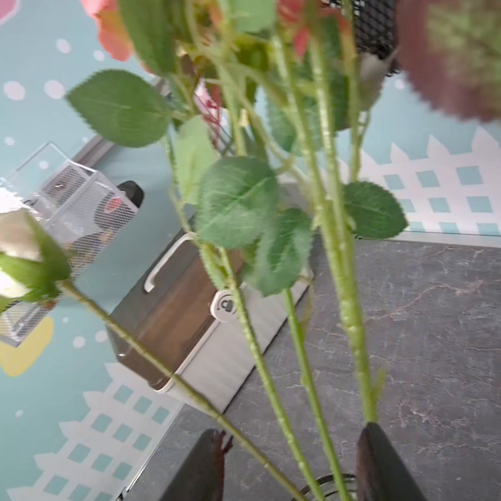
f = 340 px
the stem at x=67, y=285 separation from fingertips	188 mm
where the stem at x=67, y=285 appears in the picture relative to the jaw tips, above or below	above
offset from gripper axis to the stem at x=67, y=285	141 mm to the left and 20 mm down
